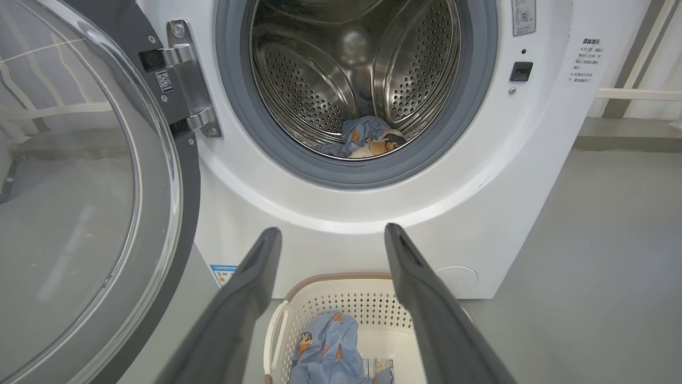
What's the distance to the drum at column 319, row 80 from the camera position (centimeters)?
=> about 64.0 cm
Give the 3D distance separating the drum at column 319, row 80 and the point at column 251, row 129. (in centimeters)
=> about 34.0 cm
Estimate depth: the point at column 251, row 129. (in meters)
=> about 0.361 m
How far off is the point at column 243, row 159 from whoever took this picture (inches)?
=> about 15.4 in
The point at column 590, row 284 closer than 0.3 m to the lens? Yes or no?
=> no
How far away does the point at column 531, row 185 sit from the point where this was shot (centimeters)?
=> about 38.1 cm
